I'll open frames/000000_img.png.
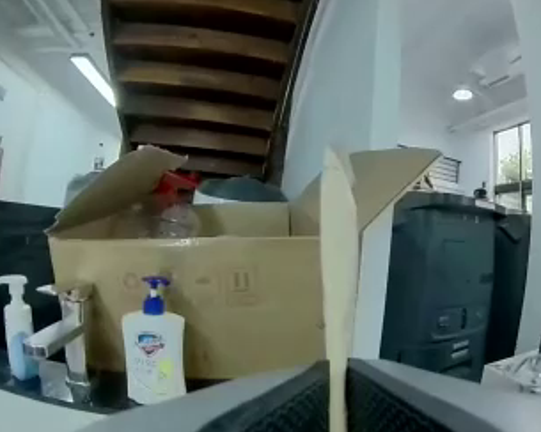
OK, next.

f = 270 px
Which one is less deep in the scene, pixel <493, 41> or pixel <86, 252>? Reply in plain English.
Measured from the camera, the closer of pixel <493, 41> and pixel <86, 252> is pixel <86, 252>.
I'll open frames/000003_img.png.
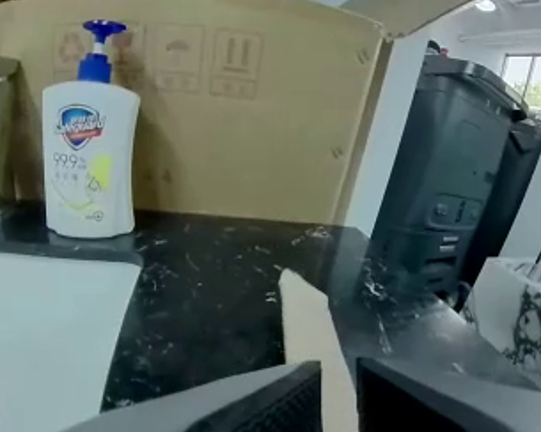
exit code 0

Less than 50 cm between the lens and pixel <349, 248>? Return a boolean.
True
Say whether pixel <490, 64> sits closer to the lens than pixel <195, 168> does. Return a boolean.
False
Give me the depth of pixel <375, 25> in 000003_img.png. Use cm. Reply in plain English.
The camera sees pixel <375, 25> in 000003_img.png at a depth of 25.8 cm.
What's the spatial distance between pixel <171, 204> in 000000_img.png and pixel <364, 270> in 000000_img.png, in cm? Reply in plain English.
The actual distance between pixel <171, 204> in 000000_img.png and pixel <364, 270> in 000000_img.png is close to 59.8 cm.
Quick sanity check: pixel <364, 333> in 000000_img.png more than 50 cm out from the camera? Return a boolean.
True
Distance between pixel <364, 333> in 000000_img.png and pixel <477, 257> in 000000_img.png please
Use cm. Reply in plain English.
distance from pixel <364, 333> in 000000_img.png to pixel <477, 257> in 000000_img.png is roughly 61.1 cm
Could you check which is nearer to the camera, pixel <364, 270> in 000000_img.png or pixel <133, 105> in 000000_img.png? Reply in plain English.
For pixel <364, 270> in 000000_img.png versus pixel <133, 105> in 000000_img.png, closer to the camera is pixel <364, 270> in 000000_img.png.
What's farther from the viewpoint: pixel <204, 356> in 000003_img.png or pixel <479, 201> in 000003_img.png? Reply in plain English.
Of the two, pixel <204, 356> in 000003_img.png and pixel <479, 201> in 000003_img.png, the farther is pixel <479, 201> in 000003_img.png.
